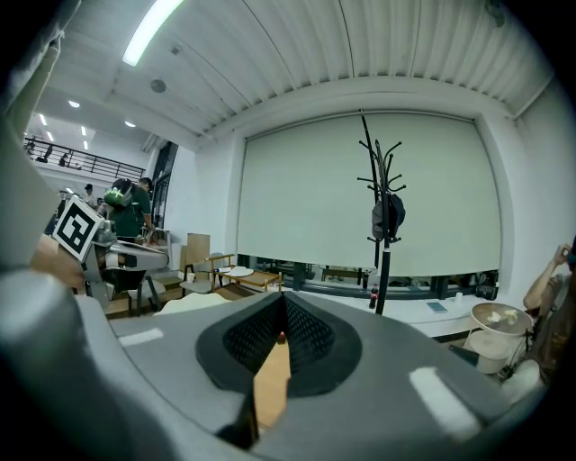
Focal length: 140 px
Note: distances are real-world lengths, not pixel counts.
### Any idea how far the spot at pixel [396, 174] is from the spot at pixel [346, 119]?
The distance is about 91.7 centimetres.

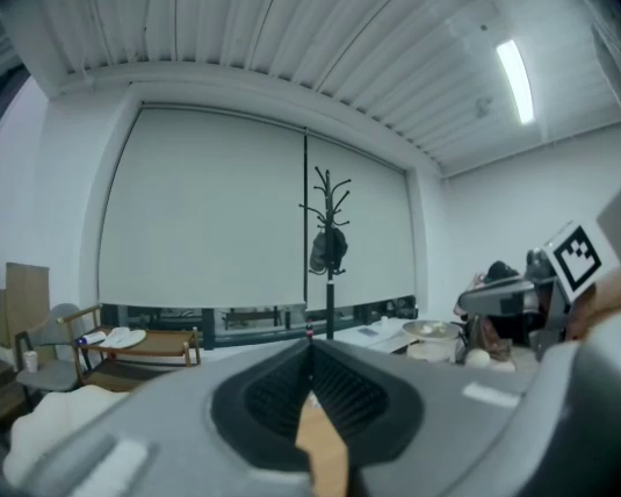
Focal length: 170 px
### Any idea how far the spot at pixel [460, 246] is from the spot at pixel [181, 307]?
The distance is about 409.0 centimetres.

